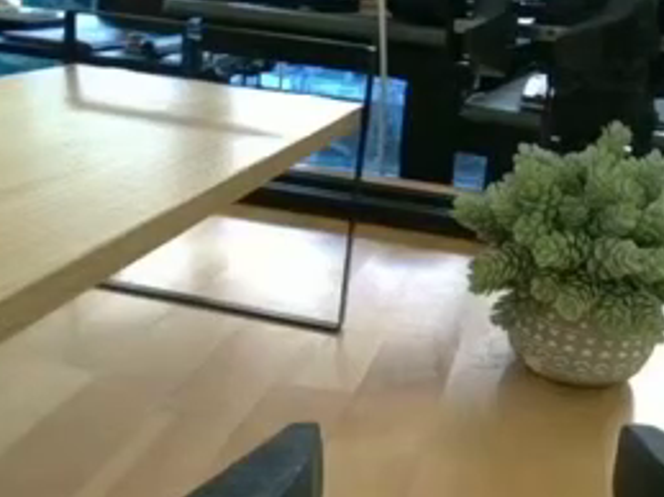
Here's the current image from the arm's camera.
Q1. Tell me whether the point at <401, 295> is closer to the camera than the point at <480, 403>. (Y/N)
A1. N

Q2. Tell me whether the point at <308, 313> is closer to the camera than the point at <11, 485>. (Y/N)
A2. N

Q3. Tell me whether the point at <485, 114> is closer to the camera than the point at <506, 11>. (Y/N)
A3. N

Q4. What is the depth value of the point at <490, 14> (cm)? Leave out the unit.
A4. 52.8

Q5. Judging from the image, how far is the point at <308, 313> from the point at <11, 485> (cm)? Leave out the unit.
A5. 24.1

